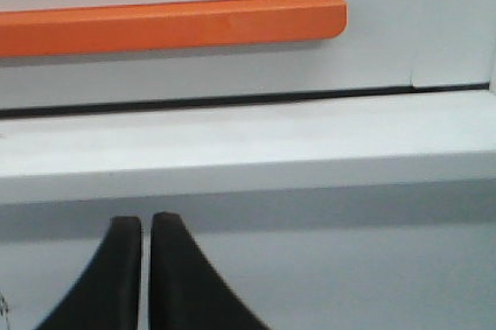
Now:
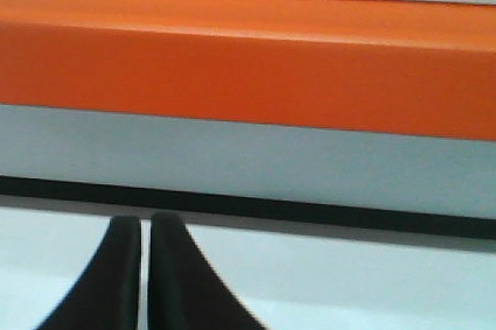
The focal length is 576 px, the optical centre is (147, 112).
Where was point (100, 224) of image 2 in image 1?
[58, 130]
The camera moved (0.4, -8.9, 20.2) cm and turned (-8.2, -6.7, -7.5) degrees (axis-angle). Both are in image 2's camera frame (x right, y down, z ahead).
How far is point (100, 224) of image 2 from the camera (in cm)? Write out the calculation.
Match in image 1: (58, 130)
Lens distortion: small
With the camera's turn undone = (58, 130) rotated by (8.2, 6.7, 7.5) degrees = (129, 40)
Shift in y = 40 - 224 = -184 px
Pixels from centre = 40 - 112 = -72 px
Depth = (focal length * move down - pixels from centre * move ahead) / shift = (576 * (-8.9) - (-72) * 20.2) / (-184) = (-5126.4 - (-1454.4)) / (-184) = -3672 / (-184) = 20.0 cm
